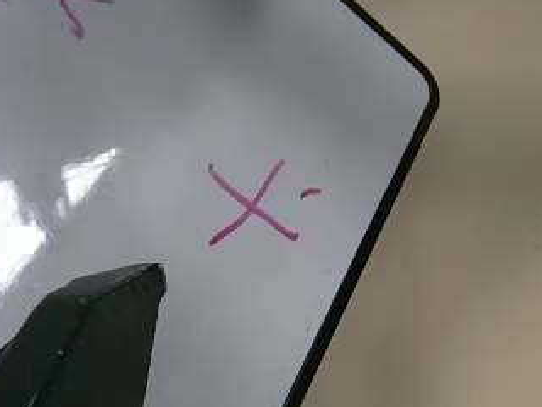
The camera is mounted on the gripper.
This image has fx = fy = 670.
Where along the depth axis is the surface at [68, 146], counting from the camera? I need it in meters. about 0.181 meters
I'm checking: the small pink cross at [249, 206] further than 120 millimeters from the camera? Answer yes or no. yes
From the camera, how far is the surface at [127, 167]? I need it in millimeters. about 187 millimeters
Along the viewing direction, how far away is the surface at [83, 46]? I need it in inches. about 7.7 inches
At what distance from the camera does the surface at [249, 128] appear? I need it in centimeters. about 20.9 centimeters
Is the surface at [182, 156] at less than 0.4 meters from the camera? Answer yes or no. yes
